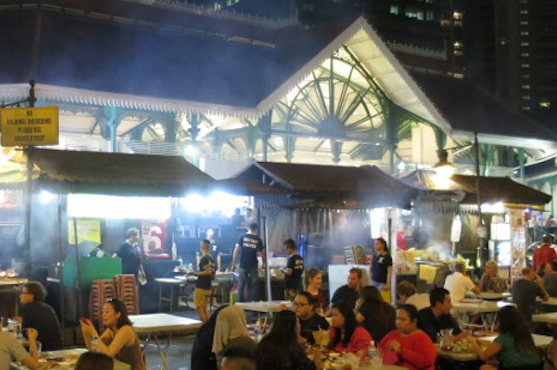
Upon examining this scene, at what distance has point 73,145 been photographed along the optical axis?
18.6 m

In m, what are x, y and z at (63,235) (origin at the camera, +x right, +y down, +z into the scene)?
(-4.26, 1.00, 14.86)

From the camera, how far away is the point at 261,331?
9.13 m

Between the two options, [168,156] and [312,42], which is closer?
[168,156]

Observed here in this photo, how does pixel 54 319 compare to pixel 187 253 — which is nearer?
pixel 54 319

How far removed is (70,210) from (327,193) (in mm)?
5352

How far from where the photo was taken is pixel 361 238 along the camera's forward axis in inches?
765

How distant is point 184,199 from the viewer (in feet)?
57.2

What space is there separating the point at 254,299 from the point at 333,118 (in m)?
7.18

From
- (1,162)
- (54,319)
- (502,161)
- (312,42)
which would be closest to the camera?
(54,319)

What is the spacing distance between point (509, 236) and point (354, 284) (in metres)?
11.4

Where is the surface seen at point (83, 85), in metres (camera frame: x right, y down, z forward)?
(-4.30, -2.19, 16.40)

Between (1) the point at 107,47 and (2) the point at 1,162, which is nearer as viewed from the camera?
(2) the point at 1,162

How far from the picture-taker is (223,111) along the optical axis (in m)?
18.1

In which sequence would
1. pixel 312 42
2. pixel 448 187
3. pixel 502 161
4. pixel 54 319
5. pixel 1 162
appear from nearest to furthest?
pixel 54 319
pixel 1 162
pixel 448 187
pixel 312 42
pixel 502 161

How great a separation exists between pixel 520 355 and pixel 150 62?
14.0m

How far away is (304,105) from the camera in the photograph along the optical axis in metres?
20.7

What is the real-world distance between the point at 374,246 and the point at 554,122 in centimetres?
3707

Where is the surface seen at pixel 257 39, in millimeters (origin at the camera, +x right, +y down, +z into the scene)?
(-660, -4627, 23426)

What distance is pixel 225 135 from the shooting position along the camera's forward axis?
20964 mm

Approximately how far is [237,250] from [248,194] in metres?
1.78

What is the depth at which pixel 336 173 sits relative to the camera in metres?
15.4

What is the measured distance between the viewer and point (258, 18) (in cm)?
2423
